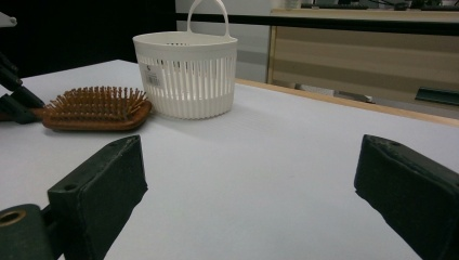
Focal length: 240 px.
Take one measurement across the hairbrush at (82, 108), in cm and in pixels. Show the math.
True size ≈ 16.8 cm
Edge pixels: (33, 108), (151, 108)
Size in the image = 151 - 33 = 118 px
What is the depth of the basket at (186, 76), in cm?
32.1
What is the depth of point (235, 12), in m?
1.457
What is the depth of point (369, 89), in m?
1.281
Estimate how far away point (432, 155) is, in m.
0.253
